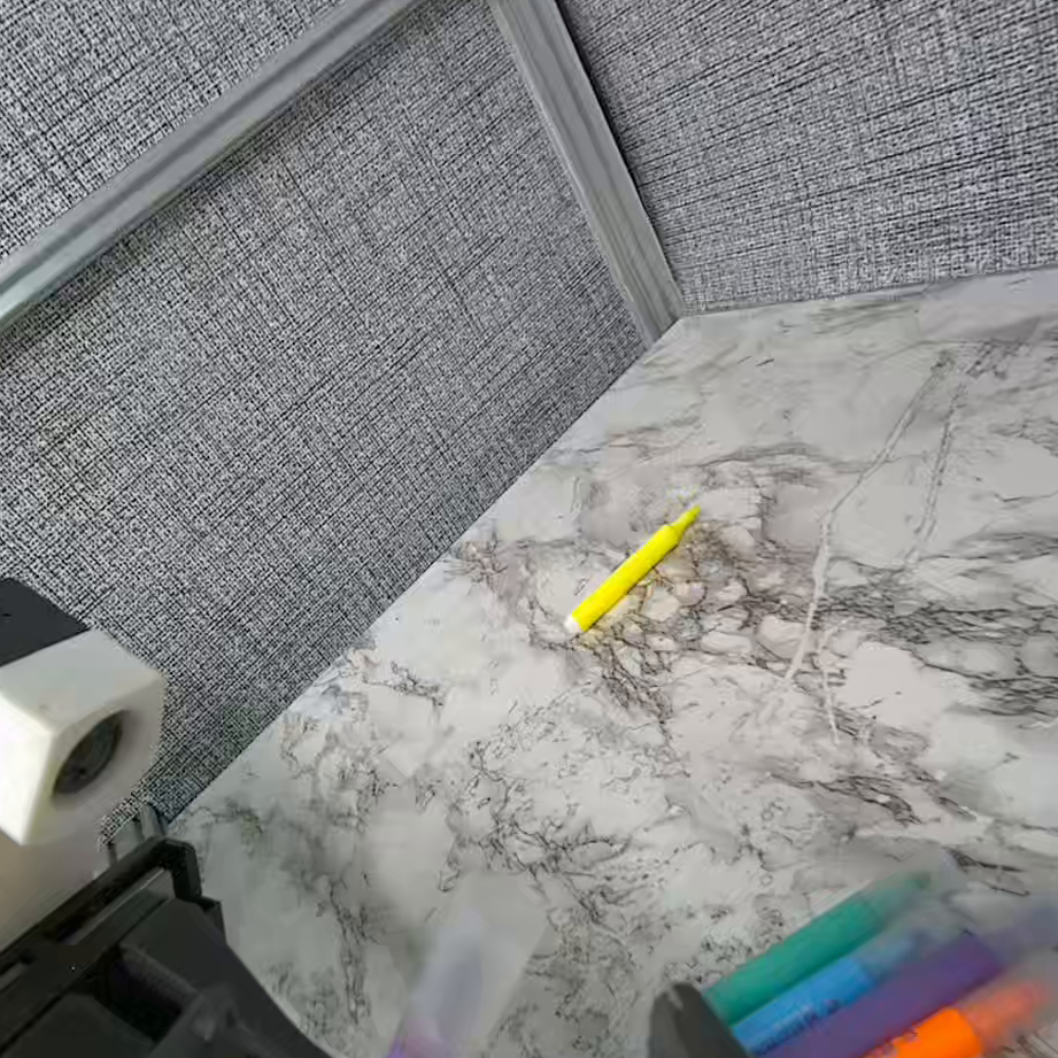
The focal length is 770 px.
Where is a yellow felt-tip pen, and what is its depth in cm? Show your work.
Location: (659, 543)
Endpoints: (569, 630), (699, 508)
Apparent size = sqrt((699 - 569)**2 + (630 - 508)**2) = 178 px
True size ~ 12.3 cm
Distance = focal length * true size / apparent size = 770 * 12.3 / 178 = 53.2 cm
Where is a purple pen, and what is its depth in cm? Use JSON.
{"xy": [430, 1050], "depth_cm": 13.3}
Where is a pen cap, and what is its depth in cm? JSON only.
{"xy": [1043, 988], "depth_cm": 24.2}
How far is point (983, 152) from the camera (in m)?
0.55
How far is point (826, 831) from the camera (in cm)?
33.0
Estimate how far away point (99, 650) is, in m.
0.16
